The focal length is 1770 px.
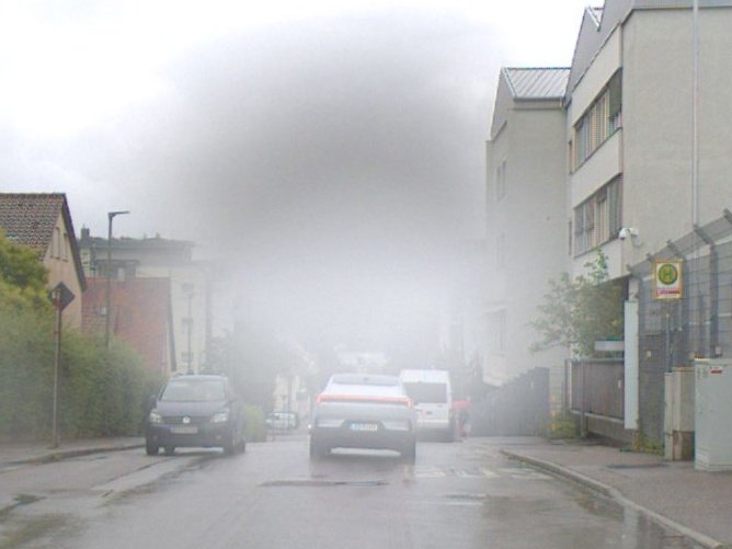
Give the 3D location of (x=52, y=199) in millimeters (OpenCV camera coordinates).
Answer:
(-11917, -2692, 68480)

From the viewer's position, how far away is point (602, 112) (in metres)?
66.1

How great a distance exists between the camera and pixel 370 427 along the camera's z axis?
31733mm

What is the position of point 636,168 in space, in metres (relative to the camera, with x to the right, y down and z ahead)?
(8.57, -3.20, 55.80)

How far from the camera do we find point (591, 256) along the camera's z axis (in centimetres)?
6823

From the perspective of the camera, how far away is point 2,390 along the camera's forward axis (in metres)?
36.3

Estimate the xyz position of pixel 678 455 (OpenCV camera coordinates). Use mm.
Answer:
(5101, 2795, 28481)

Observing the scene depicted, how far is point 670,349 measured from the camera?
32465mm

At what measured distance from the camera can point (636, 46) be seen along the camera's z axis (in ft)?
184

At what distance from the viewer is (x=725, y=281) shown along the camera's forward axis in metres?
26.6

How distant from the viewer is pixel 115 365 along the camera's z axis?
5020 centimetres

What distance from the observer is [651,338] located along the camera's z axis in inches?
1347
